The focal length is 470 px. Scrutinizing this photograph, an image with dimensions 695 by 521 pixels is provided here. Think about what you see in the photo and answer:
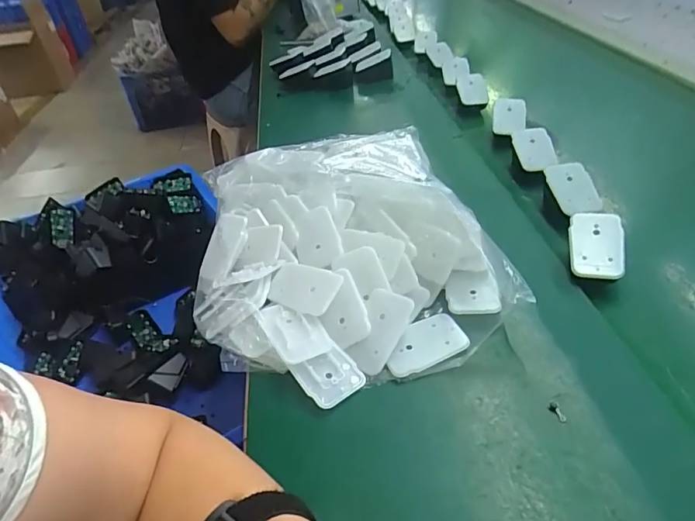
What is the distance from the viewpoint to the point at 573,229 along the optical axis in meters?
0.427

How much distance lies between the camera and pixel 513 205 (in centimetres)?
50.0

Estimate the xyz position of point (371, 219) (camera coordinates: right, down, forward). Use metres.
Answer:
(0.022, -0.038, 0.434)

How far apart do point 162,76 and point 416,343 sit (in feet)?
6.031

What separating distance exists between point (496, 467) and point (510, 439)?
0.074 feet

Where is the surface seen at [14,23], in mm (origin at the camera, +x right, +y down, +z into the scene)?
(-1435, -1021, 2019)

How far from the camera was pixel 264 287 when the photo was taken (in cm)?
40.3

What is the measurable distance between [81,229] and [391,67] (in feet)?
1.895

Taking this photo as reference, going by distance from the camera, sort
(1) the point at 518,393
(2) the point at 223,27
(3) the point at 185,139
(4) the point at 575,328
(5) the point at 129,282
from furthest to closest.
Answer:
(3) the point at 185,139 → (2) the point at 223,27 → (5) the point at 129,282 → (4) the point at 575,328 → (1) the point at 518,393

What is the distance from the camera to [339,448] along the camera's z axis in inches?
13.16

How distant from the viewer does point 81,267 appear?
724 mm

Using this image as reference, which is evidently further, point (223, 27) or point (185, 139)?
point (185, 139)

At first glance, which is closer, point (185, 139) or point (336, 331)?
point (336, 331)

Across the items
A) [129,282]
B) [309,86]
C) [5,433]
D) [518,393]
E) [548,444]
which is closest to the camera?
[5,433]

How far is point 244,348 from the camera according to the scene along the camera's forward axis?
384mm

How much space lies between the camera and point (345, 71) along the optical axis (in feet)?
2.660

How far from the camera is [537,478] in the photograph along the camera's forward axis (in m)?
0.295

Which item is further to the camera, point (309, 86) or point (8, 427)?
point (309, 86)

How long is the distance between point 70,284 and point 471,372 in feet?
2.121

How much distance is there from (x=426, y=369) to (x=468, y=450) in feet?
0.223

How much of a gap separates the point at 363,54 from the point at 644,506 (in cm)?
73.4

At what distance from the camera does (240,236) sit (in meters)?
0.436

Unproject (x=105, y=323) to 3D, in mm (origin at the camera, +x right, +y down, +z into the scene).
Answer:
(-376, 98, 727)
